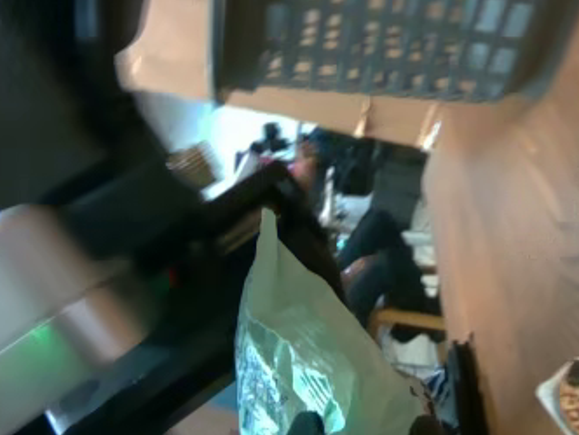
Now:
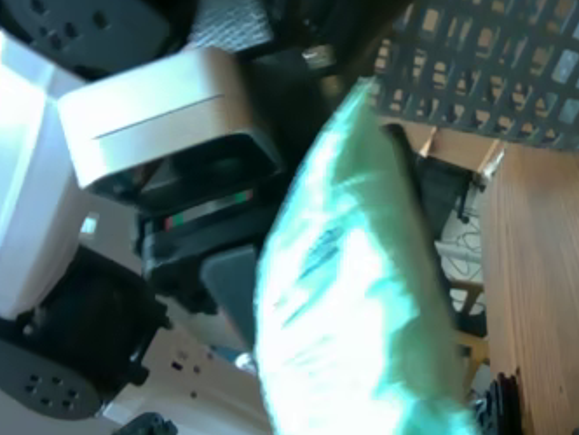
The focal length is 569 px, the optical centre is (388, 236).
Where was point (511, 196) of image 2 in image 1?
[450, 164]
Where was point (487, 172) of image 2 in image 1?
[426, 145]
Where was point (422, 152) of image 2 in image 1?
[357, 133]
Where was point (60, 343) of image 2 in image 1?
moved
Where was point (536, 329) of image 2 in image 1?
[483, 290]
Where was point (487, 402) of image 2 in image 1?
[444, 372]
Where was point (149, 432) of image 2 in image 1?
on the gripper
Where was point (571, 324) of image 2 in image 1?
[512, 277]
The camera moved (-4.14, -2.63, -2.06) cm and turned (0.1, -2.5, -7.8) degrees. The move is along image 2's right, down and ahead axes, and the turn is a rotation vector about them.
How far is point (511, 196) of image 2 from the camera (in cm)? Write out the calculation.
In image 1: (450, 164)
Lens distortion: small
Corrected for the turn = (450, 164) rotated by (-0.1, 2.5, 7.8) degrees = (484, 175)
Shift in x = 484 - 511 = -27 px
Pixels from centre = 484 - 388 = 96 px
Depth = (focal length · move right - pixels from centre · move ahead) / shift = (569 · (-4.14) - 96 · (-2.06)) / (-27) = (-2355.66 - (-197.76)) / (-27) = -2157.9 / (-27) = 79.9 cm
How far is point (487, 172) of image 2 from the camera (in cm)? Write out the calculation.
In image 1: (426, 145)
Lens distortion: small
Corrected for the turn = (426, 145) rotated by (-0.1, 2.5, 7.8) degrees = (463, 153)
Shift in x = 463 - 487 = -24 px
Pixels from centre = 463 - 388 = 75 px
Depth = (focal length · move right - pixels from centre · move ahead) / shift = (569 · (-4.14) - 75 · (-2.06)) / (-24) = (-2355.66 - (-154.5)) / (-24) = -2201.16 / (-24) = 91.7 cm
